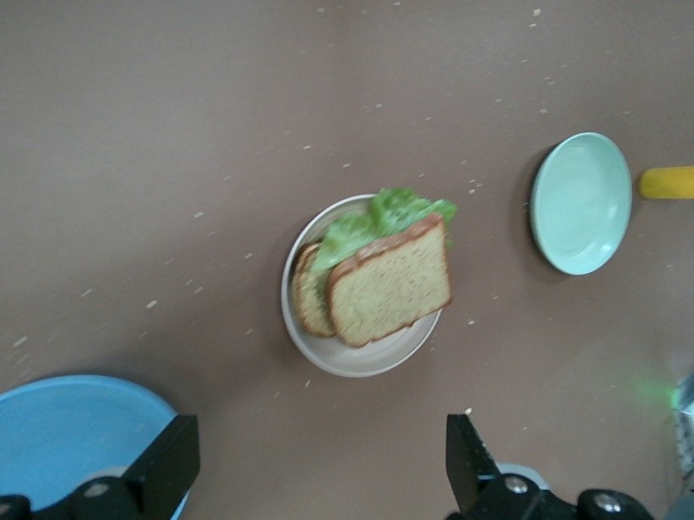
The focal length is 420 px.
camera-nearest of the spot at (226, 245) and the spot at (606, 356):
The spot at (226, 245)
distance camera to the spot at (278, 229):
43.3 cm
nearer of the spot at (425, 432) and the spot at (306, 177):
The spot at (306, 177)
the spot at (531, 381) depth estimate:
62.2 cm
